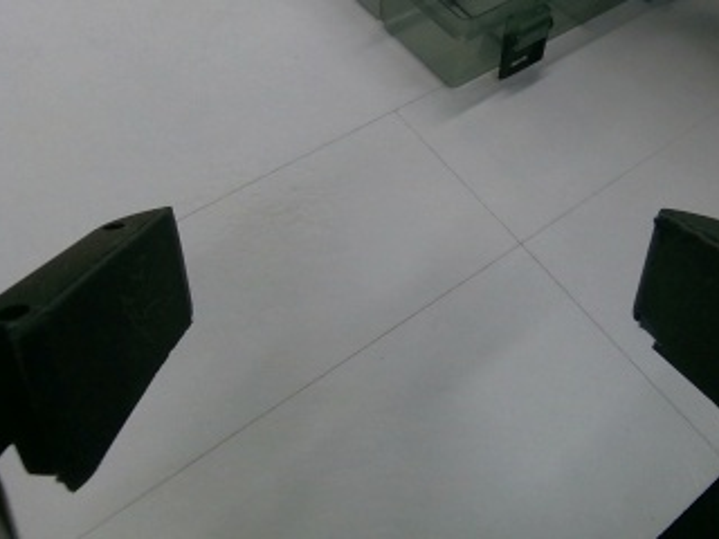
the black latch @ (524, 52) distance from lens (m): 0.24
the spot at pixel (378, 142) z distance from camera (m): 0.23
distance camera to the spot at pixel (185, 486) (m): 0.16
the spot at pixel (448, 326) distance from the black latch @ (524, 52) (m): 0.15
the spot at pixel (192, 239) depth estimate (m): 0.21
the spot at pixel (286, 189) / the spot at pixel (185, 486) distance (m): 0.12
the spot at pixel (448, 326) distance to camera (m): 0.19
